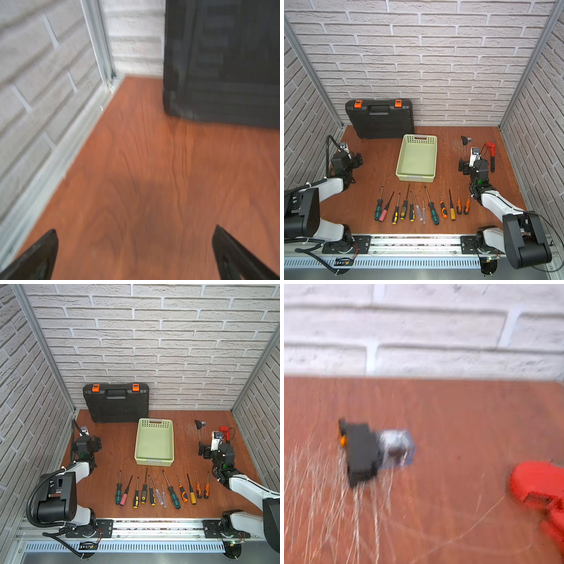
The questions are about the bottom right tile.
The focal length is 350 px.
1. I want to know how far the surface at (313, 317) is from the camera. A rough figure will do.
About 45 cm
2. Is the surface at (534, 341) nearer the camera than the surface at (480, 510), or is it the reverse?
The surface at (480, 510)
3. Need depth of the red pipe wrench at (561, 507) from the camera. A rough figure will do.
About 32 cm
